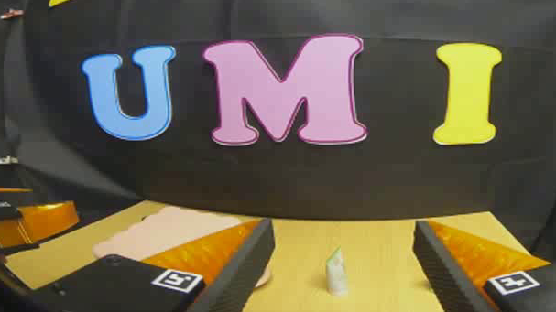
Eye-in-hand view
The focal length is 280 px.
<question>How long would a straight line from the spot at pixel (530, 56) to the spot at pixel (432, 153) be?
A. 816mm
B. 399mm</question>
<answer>B</answer>
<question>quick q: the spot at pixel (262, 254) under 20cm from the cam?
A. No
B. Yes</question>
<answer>B</answer>
